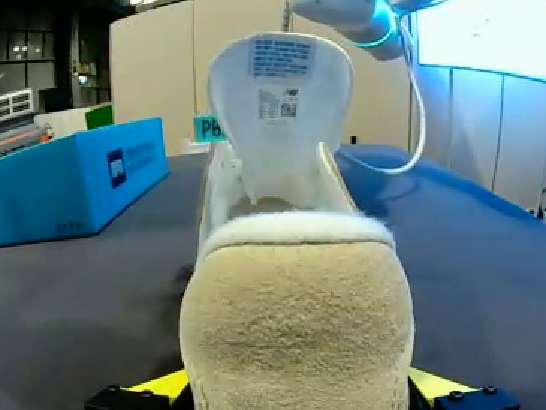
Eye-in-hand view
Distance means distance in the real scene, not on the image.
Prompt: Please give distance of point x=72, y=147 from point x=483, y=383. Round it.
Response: 47 centimeters.

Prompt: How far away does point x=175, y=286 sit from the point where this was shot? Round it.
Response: 26 centimeters.

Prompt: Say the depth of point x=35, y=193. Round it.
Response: 36 centimeters.

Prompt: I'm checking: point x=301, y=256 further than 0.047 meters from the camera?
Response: Yes.

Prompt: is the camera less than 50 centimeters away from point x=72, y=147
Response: Yes.

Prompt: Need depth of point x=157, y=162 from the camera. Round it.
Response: 66 centimeters.

